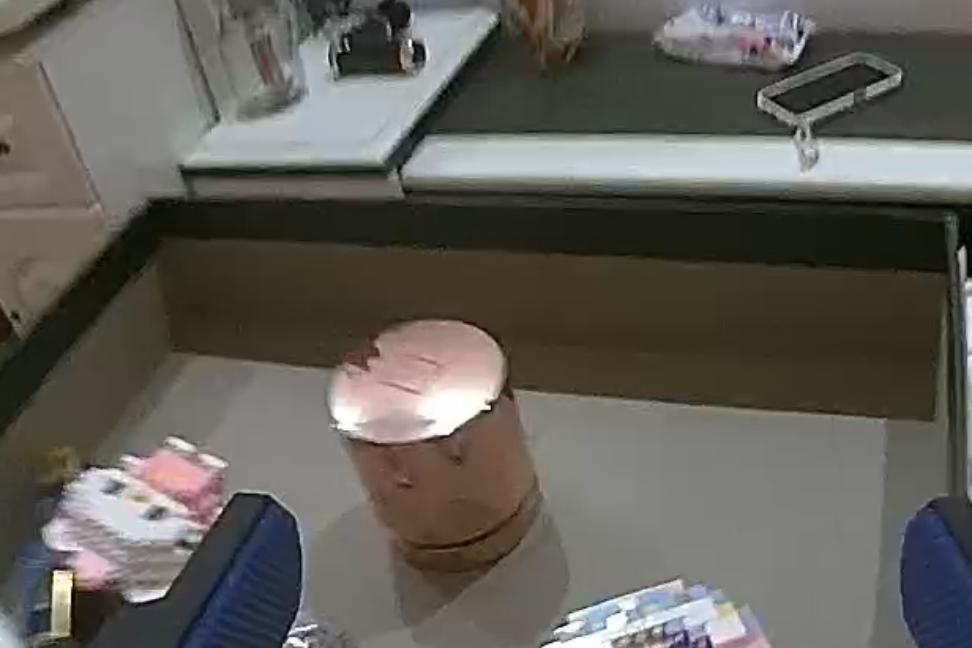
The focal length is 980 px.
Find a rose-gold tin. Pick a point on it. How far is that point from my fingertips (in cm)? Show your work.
Where the fingertips would meet: at (602, 527), depth: about 12.9 cm
Rose-gold tin: at (425, 407), depth: about 23.0 cm
Forward = object depth - fingertip depth = 23.0 - 12.9 = 10.1 cm
Right of the fingertips: about -4.2 cm
Down from the fingertips: about -0.1 cm
Straight-line distance = sqrt(forward^2 + right^2 + down^2) = sqrt(10.1^2 + (-4.2)^2 + (-0.1)^2) = 10.9 cm
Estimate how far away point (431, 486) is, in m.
0.23
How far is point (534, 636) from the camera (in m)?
0.23
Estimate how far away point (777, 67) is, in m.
1.12
